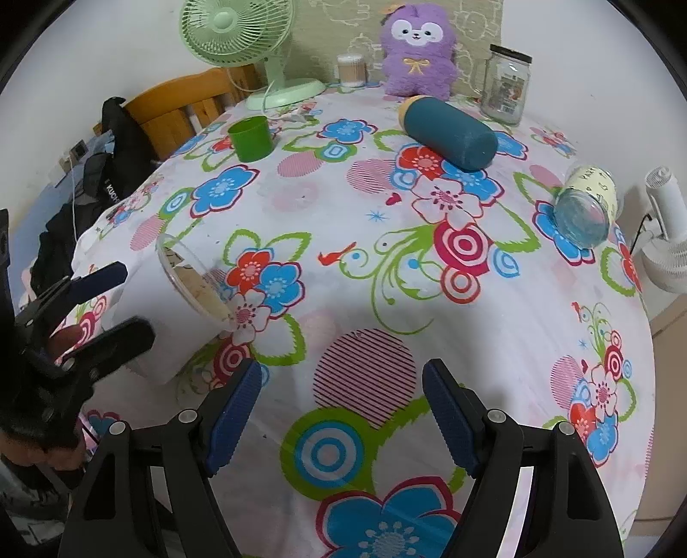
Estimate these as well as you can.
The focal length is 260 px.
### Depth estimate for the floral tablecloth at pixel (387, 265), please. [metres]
0.181 metres.

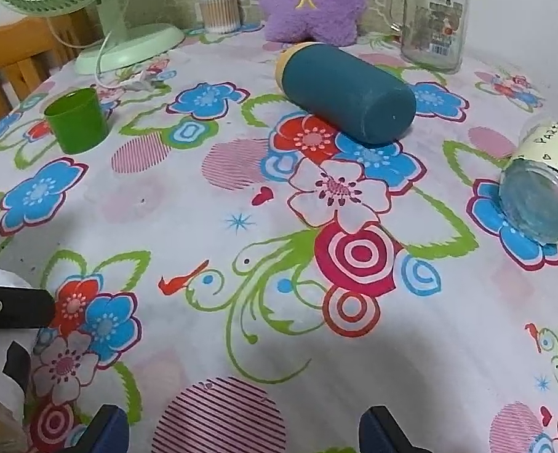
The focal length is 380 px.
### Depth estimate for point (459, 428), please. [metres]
0.136 metres.

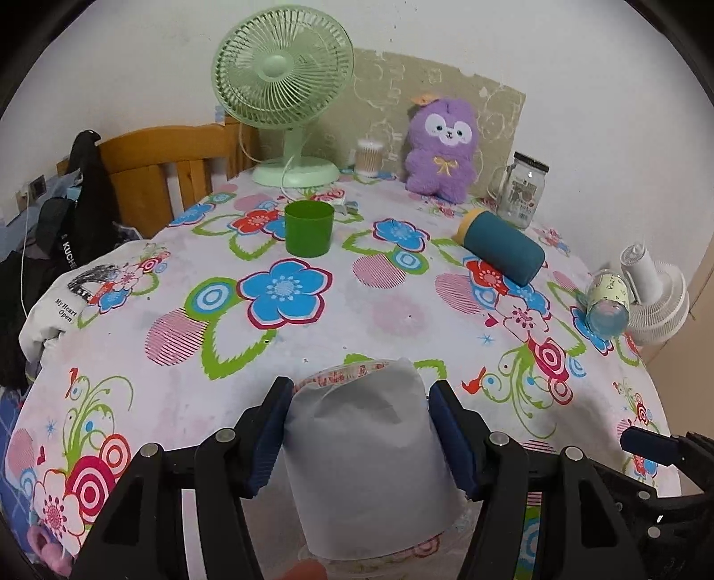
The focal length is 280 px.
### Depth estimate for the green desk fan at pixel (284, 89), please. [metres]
0.280 metres.

